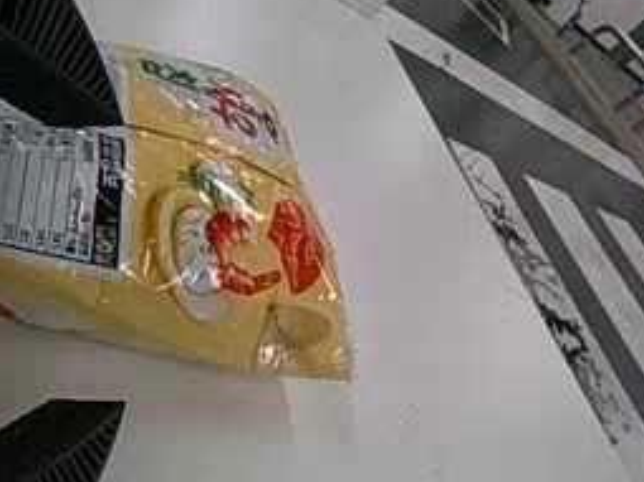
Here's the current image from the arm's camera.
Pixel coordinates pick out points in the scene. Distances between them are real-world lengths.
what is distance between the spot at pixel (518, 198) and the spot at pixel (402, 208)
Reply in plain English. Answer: I'd say 2.8 meters.
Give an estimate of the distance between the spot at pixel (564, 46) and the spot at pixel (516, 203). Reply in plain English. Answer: The distance is about 5.3 meters.
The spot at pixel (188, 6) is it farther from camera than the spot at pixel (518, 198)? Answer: No.
